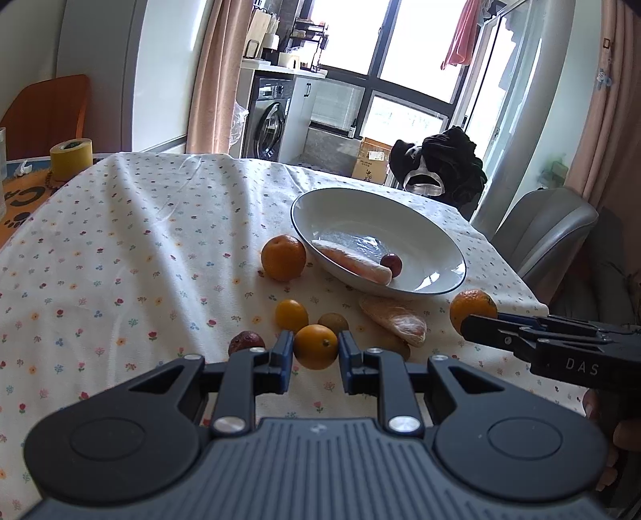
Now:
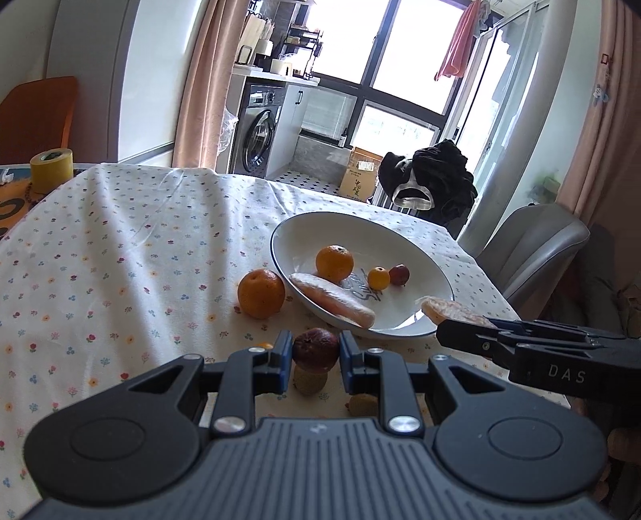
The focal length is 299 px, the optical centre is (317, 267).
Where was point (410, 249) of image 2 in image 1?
[423, 223]
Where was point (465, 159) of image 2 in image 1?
[473, 145]
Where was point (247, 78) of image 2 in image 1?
[256, 72]
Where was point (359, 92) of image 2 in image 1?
[367, 83]
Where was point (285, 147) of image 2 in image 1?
[296, 139]
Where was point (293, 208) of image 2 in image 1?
[308, 187]
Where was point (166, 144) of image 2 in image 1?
[179, 137]
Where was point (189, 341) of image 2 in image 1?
[215, 302]
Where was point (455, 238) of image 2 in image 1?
[467, 221]
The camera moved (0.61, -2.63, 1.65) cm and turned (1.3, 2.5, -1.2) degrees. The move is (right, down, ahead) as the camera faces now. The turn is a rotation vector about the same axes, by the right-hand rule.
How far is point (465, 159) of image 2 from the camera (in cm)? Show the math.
Same point in image 1: (473, 145)
Lens distortion: too large to triangulate
Depth by eye: about 114.0 cm
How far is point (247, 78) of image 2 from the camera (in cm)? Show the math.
Same point in image 1: (256, 72)
Lens distortion: too large to triangulate
Depth by eye: about 132.2 cm
